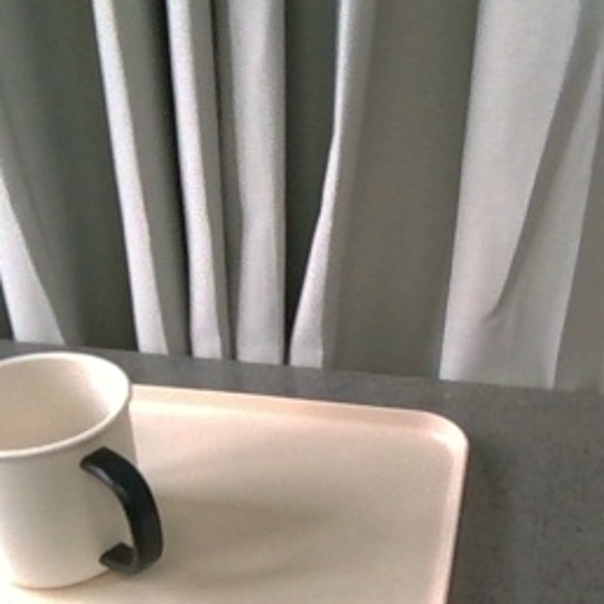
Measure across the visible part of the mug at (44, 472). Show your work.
Physical size ≈ 12.3 cm
Edges: (19, 356), (68, 583)
Size in pixels = √((68 − 19)² + (583 − 356)²) = 232 px
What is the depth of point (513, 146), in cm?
51.2
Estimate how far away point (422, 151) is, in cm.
56.2
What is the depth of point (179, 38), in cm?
53.0
